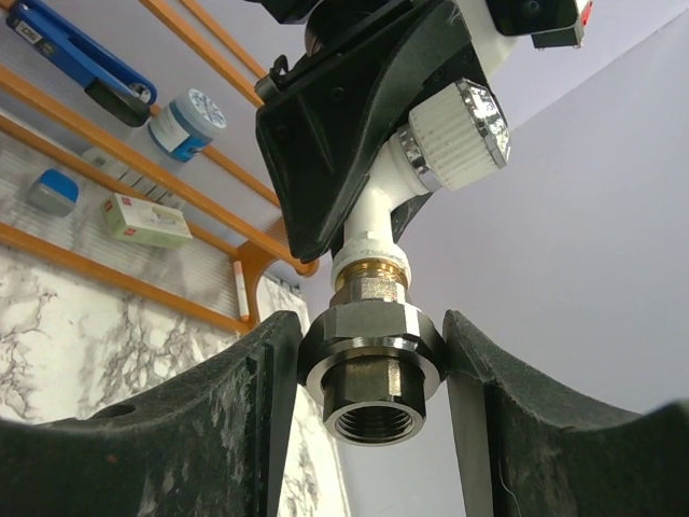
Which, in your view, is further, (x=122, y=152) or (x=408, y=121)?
(x=122, y=152)

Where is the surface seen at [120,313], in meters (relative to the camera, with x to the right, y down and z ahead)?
(-0.276, 0.069, 0.602)

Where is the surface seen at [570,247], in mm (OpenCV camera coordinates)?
(365, -18, 723)

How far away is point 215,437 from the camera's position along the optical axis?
79mm

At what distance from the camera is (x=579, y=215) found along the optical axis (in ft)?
2.42

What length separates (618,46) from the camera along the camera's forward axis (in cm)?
82.3

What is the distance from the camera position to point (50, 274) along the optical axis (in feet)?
1.82

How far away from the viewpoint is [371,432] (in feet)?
0.41

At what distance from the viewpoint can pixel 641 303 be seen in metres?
0.62

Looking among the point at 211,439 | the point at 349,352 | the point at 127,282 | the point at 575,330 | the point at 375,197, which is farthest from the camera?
the point at 575,330

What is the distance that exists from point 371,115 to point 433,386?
10.5cm

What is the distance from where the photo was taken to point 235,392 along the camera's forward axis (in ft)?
0.29

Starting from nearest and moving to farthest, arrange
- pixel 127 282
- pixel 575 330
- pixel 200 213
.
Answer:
pixel 127 282 < pixel 575 330 < pixel 200 213

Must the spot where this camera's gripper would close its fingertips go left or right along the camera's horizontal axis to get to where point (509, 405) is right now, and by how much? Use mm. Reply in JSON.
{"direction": "right", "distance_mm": 18}

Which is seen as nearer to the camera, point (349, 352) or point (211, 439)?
point (211, 439)

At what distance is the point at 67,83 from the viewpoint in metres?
0.54

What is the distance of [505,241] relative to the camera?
0.80 m

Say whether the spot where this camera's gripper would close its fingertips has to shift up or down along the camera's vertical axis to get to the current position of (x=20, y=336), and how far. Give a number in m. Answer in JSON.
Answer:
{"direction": "down", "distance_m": 0.058}

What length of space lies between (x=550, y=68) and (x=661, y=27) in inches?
8.46

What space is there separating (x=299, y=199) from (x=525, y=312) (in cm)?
62.7

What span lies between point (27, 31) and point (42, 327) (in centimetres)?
29.8

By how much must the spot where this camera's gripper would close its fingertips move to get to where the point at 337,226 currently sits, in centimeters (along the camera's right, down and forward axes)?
(-1.0, -3.2, 2.4)

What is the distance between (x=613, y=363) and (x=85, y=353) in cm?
65.8

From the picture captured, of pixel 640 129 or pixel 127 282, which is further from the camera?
pixel 640 129

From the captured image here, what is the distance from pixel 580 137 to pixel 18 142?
2.803 ft

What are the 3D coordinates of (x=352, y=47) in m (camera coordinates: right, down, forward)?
(0.004, -0.093, 0.207)

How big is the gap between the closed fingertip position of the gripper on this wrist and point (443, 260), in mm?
741
